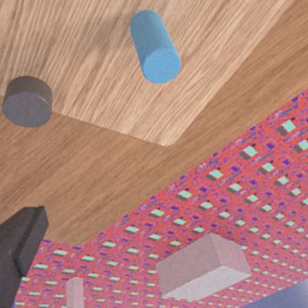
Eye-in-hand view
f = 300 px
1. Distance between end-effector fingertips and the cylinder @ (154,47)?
The fingertips are 117 mm from the cylinder @ (154,47).
